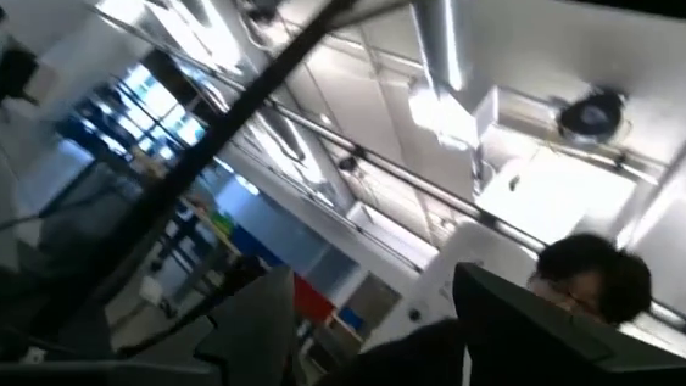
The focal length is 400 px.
The distance from the camera to point <363, 138> exceeds that to point <658, 167> by 231 centimetres.
The difference in camera distance, point <344, 258> minus point <569, 147>, is 255 centimetres.
From where the picture was taken, point <167, 138> is about 475 centimetres away.
In the real scene, point <569, 147> and point <363, 138> are separated by 235 centimetres, point to point.
